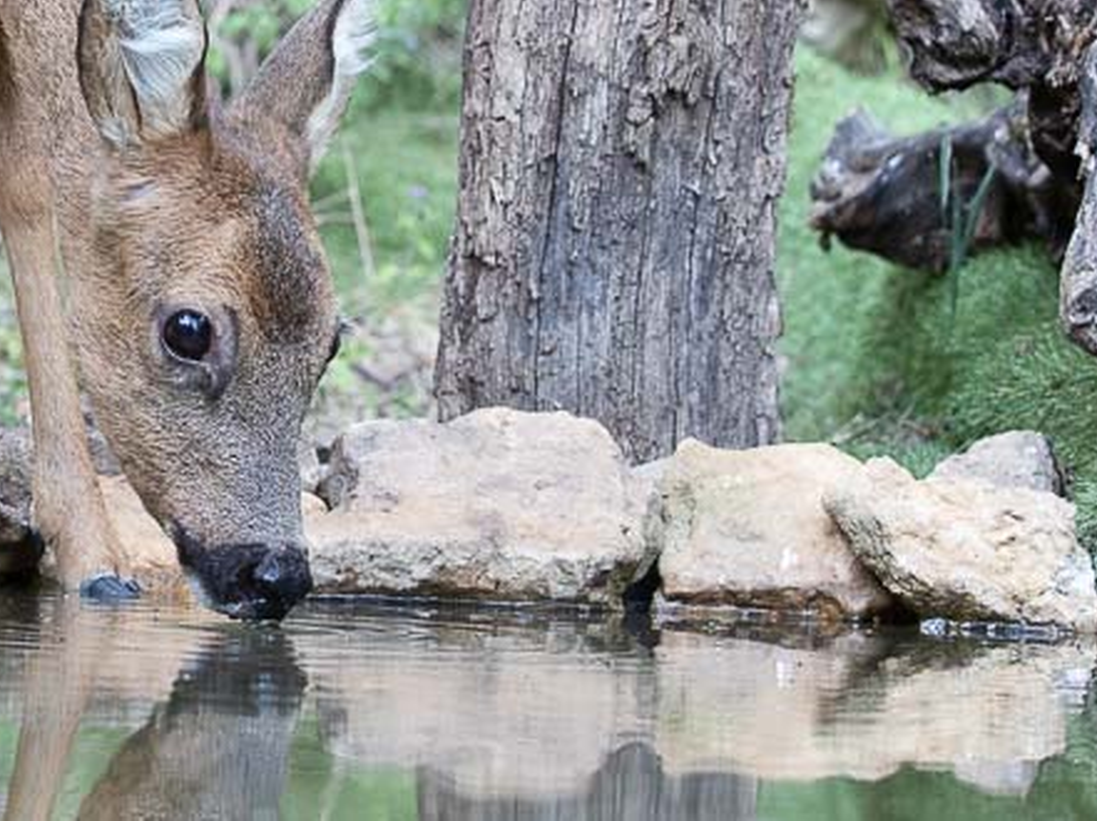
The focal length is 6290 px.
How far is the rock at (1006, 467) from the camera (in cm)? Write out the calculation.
Endpoints: (936, 465), (1065, 485)
Real span ≈ 24.7 cm
Apparent span = √((1065 - 936)² + (485 - 465)²) = 131 px
Distance = focal length · real span / apparent span = 6290 · 24.7 / 131 = 1186.0 cm
